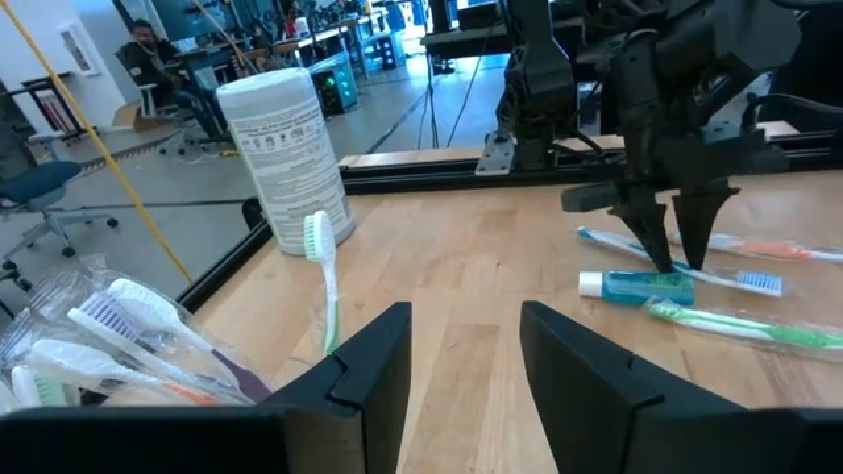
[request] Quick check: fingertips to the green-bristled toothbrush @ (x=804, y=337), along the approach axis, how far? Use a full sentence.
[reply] Counting only the direction the gripper points, the green-bristled toothbrush @ (x=804, y=337) is ahead of the jaw tips by 166 millimetres.
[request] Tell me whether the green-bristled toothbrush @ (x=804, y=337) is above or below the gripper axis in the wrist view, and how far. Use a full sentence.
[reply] In the eye-in-hand camera, the up/down gap between the gripper's aim and the green-bristled toothbrush @ (x=804, y=337) is 113 millimetres down.
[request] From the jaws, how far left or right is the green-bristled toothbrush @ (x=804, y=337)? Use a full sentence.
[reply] The lateral shift required before the jaws line up with the green-bristled toothbrush @ (x=804, y=337) is 261 millimetres to the right.
